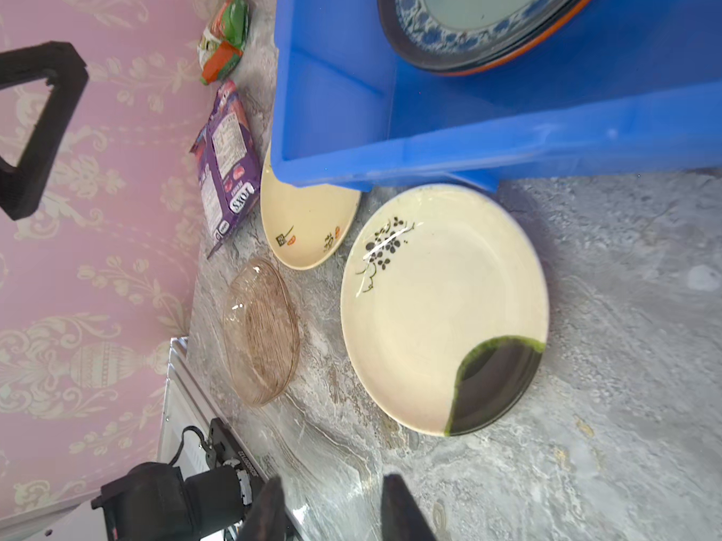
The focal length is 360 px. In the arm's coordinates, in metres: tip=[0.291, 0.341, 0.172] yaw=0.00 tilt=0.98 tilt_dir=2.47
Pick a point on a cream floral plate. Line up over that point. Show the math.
Cream floral plate: pixel (443, 302)
Going straight down, the gripper lands at: (544, 403)
Offset right in the picture: about -0.057 m
Offset up in the picture: about 0.054 m
Picture right, in the arm's axes = (cos(yaw), sin(yaw)) = (cos(0.00), sin(0.00)) = (1.000, 0.000)
Picture up, in the arm's axes = (-sin(yaw), cos(yaw)) = (0.000, 1.000)
Move = offset right * picture right + offset up * picture up = -0.057 * (1.000, 0.000) + 0.054 * (0.000, 1.000) = (-0.057, 0.054) m
Target = tip + move = (0.291, 0.341) + (-0.057, 0.054) = (0.234, 0.395) m
Distance to move = sqrt((-0.057)^2 + 0.054^2) = 0.079 m
Lined up before the move (within 0.02 m)? 0.079 >= 0.02, so no
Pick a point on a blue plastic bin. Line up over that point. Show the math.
Blue plastic bin: pixel (689, 73)
Going straight down, the gripper lands at: (544, 403)
Offset right in the picture: about 0.065 m
Offset up in the picture: about 0.140 m
Picture right, in the arm's axes = (cos(yaw), sin(yaw)) = (cos(0.00), sin(0.00)) = (1.000, 0.000)
Picture up, in the arm's axes = (-sin(yaw), cos(yaw)) = (0.000, 1.000)
Move = offset right * picture right + offset up * picture up = 0.065 * (1.000, 0.000) + 0.140 * (0.000, 1.000) = (0.065, 0.140) m
Target = tip + move = (0.291, 0.341) + (0.065, 0.140) = (0.356, 0.481) m
Distance to move = sqrt(0.065^2 + 0.140^2) = 0.154 m
Lined up before the move (within 0.02 m)? 0.154 >= 0.02, so no
